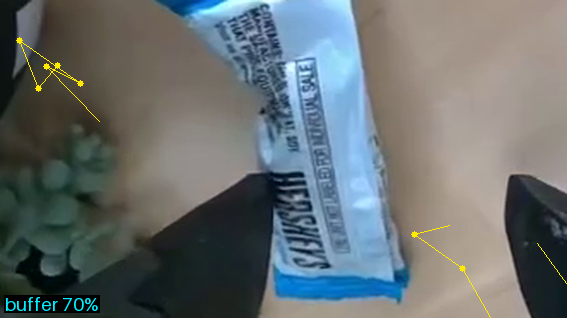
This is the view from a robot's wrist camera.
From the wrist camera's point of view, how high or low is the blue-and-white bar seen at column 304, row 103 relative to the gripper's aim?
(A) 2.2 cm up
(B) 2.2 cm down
A
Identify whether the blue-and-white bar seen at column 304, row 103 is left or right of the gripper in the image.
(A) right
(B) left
B
